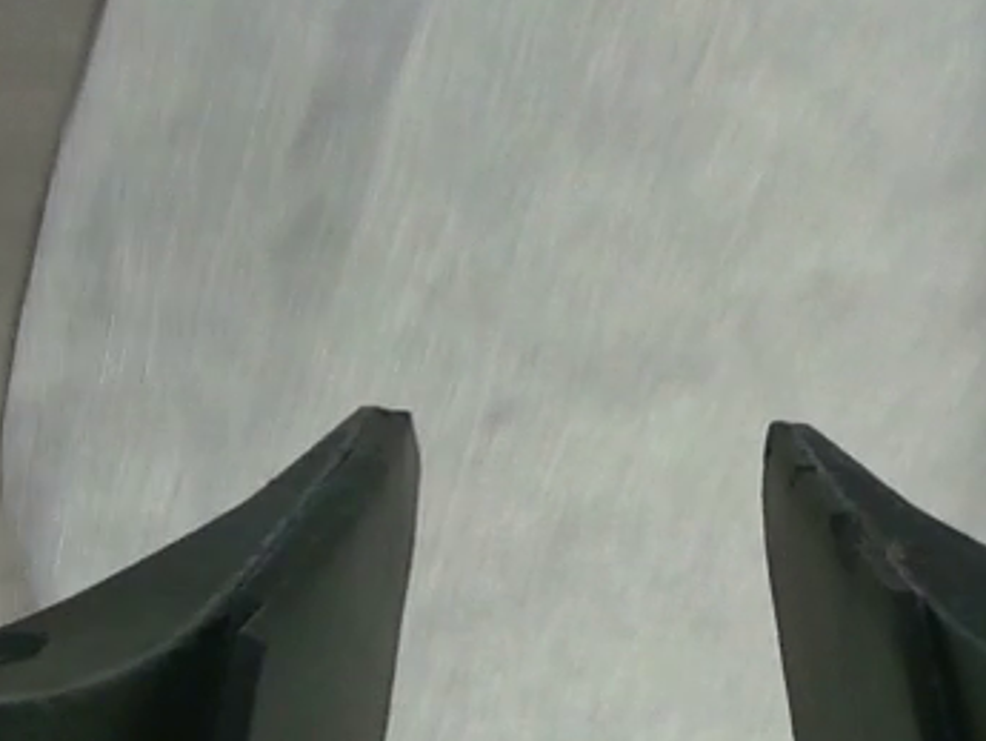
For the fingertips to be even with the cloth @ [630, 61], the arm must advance 15.9 cm.
